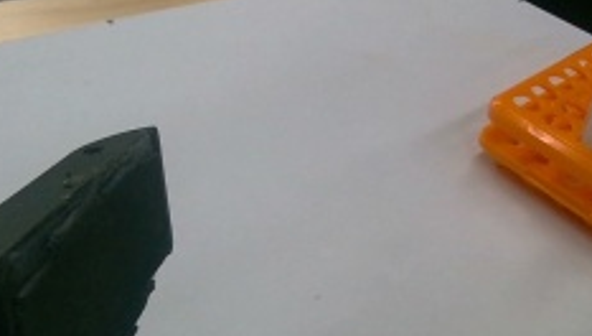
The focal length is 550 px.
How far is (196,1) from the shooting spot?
1.708 feet

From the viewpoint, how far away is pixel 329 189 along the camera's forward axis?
32.0 centimetres

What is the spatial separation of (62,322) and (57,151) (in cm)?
27.5

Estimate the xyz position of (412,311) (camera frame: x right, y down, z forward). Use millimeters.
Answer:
(56, 68, 262)

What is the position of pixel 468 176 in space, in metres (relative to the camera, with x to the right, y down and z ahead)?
(0.109, 0.006, 0.337)

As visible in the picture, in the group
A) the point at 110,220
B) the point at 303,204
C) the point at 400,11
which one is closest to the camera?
the point at 110,220

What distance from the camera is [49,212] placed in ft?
0.23

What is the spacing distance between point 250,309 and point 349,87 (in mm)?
198

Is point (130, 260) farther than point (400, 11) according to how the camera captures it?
No

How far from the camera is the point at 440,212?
313 mm

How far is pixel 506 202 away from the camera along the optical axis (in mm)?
323

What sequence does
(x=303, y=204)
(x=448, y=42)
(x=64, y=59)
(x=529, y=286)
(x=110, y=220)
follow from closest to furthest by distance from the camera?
(x=110, y=220) → (x=529, y=286) → (x=303, y=204) → (x=64, y=59) → (x=448, y=42)

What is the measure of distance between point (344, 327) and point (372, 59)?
245 mm

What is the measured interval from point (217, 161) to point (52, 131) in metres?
0.10

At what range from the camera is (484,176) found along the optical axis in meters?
0.34

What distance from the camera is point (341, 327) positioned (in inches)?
9.97

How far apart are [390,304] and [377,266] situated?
0.02m

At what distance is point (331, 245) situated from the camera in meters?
0.29

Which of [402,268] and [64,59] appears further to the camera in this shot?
[64,59]

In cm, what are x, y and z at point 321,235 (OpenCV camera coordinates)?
(1.4, 3.5, 29.3)

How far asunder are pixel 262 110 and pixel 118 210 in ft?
0.97

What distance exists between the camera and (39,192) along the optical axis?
0.245ft

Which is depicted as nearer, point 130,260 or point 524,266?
point 130,260
